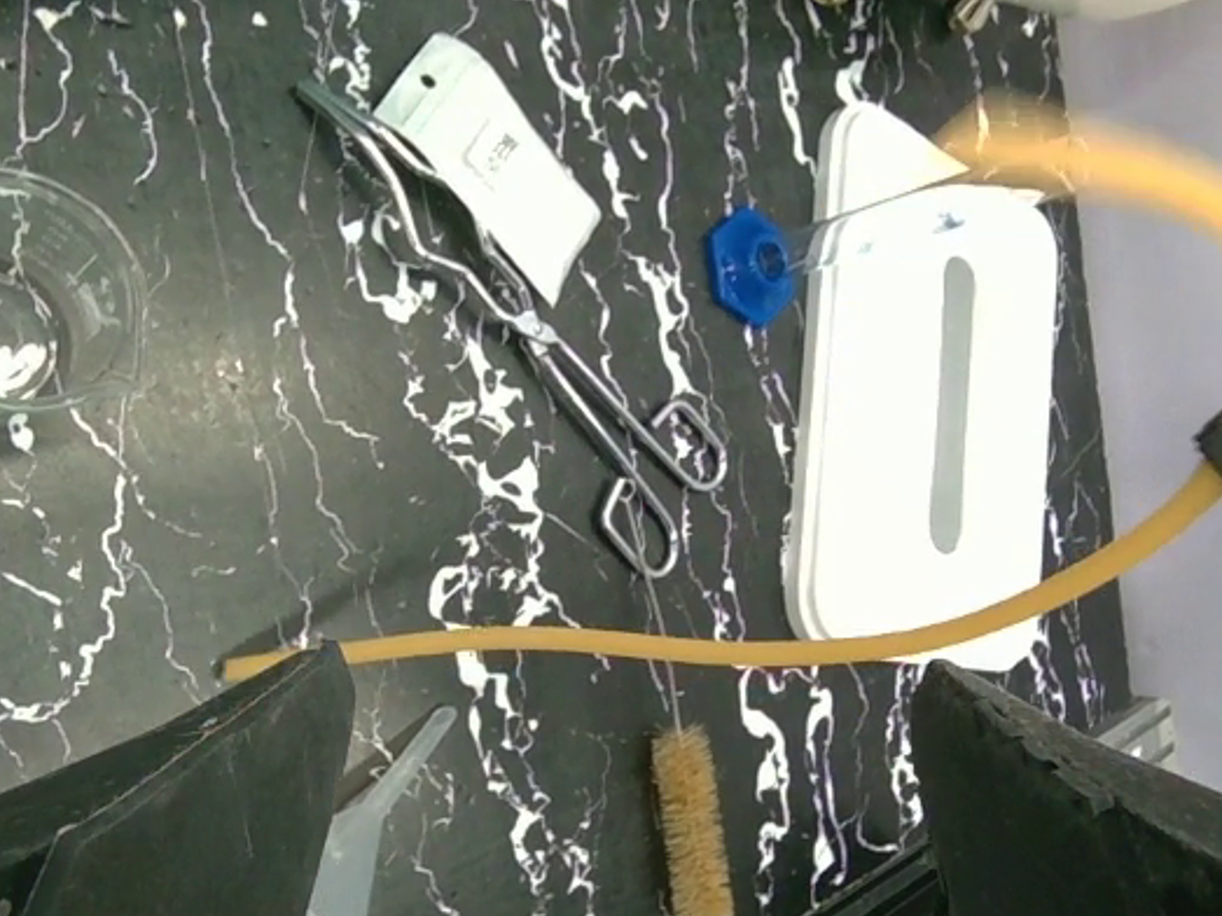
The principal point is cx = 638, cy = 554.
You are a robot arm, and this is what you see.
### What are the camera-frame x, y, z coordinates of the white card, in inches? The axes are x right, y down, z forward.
(-2.8, -6.5, 14.6)

